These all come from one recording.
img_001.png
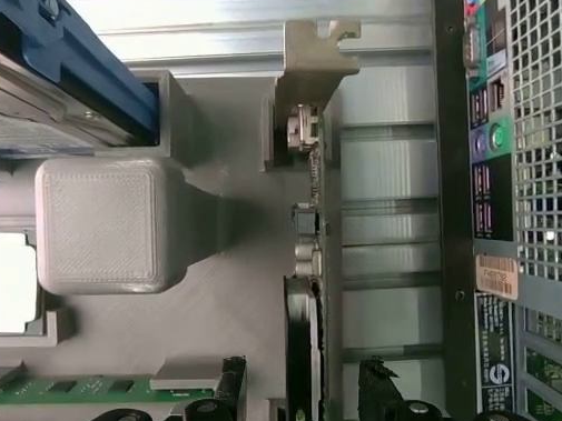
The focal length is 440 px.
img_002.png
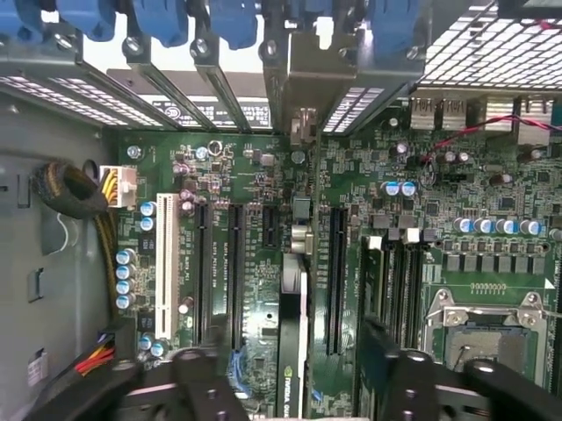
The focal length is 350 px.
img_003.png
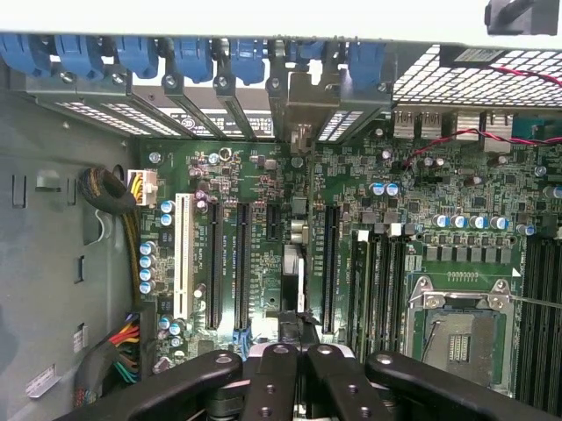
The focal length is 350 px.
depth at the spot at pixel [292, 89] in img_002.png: 11.8 centimeters
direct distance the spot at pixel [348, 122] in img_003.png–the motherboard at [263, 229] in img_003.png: 10.3 centimeters
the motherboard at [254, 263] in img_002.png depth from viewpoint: 21.3 centimeters
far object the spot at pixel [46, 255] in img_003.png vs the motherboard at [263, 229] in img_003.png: the motherboard at [263, 229] in img_003.png
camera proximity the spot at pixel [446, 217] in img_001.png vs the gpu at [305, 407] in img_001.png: the gpu at [305, 407] in img_001.png
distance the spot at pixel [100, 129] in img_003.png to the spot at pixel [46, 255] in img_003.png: 8.0 centimeters
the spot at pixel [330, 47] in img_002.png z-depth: 10.0 centimeters
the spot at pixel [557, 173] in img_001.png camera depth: 15.1 centimeters
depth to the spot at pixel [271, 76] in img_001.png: 23.3 centimeters
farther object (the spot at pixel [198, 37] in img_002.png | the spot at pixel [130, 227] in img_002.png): the spot at pixel [130, 227] in img_002.png
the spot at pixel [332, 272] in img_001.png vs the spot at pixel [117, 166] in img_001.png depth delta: 14.1 centimeters
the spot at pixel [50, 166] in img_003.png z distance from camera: 16.2 centimeters
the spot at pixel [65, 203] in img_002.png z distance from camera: 15.1 centimeters
